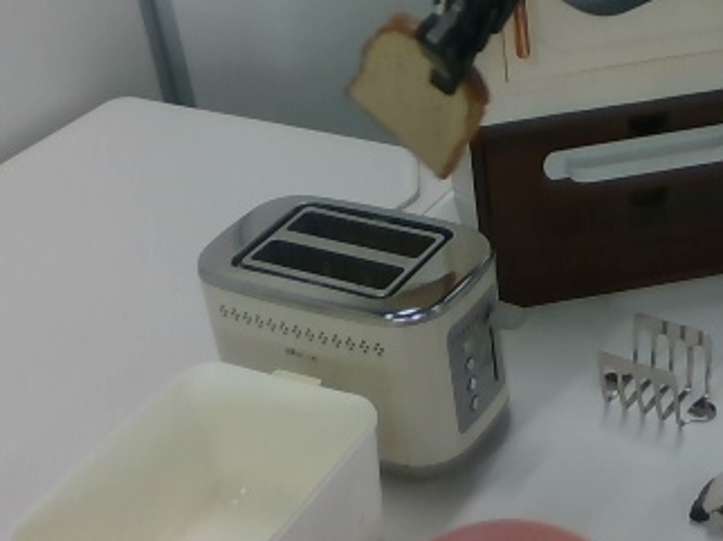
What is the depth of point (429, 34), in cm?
95.1
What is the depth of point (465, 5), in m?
0.95
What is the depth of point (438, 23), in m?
0.95
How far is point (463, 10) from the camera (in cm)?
95.2
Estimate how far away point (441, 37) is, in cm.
94.9
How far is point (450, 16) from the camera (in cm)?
95.2
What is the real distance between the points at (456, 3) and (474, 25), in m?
0.03
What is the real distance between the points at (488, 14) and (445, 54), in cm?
4.3
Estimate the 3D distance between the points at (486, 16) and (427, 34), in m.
0.05
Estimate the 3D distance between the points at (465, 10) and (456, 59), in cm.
5.1
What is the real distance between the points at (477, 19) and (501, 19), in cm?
3.9
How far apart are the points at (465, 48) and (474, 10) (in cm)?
5.5
